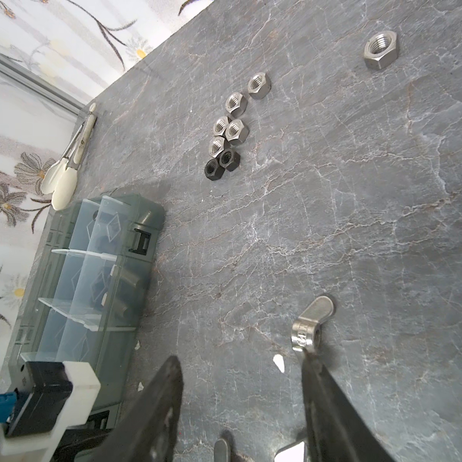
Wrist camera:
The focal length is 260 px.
To separate the silver wing nut at 310,324 from the gripper, is it good advice to move the silver wing nut at 310,324 toward the camera image's right?
yes

Does moving the lone silver nut at 381,49 a short way to the left in the image take it farther from the silver wing nut at 310,324?
no

In a NumPy image array indexed as img[row, col] with row 0 at the top, is the row index of the silver wing nut at 310,324 larger than that of the lone silver nut at 381,49?
yes

If the camera had to face the lone silver nut at 381,49 squarely, which way would it rotate, right or left?
right

